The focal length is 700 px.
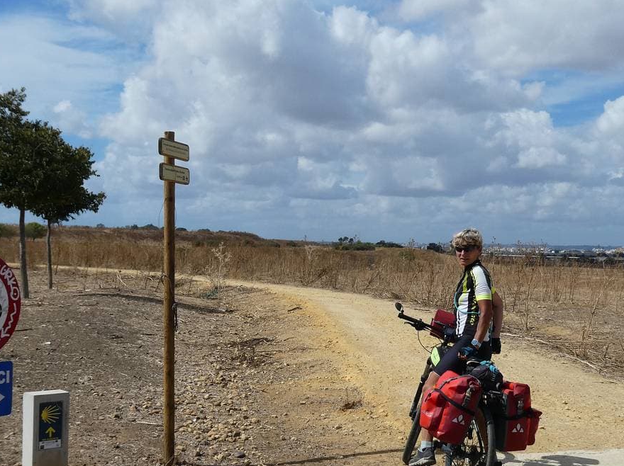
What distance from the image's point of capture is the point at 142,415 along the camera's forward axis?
7.58 m

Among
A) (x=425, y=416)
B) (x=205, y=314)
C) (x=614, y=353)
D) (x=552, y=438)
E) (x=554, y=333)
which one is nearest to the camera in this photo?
(x=425, y=416)

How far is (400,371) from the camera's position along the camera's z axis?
33.1 feet

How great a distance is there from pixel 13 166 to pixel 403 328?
29.8 ft

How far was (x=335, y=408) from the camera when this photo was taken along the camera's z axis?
847 centimetres

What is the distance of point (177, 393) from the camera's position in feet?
29.6

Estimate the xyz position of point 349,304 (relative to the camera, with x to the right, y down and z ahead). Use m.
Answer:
(0.98, 1.85, 17.97)

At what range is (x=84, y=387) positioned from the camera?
852cm

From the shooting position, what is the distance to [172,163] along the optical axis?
224 inches

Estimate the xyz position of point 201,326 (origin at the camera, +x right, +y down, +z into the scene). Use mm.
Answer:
(-2414, 2051, 15460)

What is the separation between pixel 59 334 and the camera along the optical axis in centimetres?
1120

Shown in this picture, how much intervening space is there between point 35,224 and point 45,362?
152 feet

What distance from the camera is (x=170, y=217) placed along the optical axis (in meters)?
5.71

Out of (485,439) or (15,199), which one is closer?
(485,439)

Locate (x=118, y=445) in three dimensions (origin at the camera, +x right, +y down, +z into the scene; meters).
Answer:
(-1.71, 1.89, 6.25)

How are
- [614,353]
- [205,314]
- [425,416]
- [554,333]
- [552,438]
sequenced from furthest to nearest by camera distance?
1. [205,314]
2. [554,333]
3. [614,353]
4. [552,438]
5. [425,416]

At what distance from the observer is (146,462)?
5.85 m

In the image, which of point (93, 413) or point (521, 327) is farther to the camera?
point (521, 327)

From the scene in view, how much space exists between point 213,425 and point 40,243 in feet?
123

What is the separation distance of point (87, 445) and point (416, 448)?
9.59 ft

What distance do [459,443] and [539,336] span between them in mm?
8881

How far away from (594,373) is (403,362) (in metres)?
2.76

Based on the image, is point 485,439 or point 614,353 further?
point 614,353
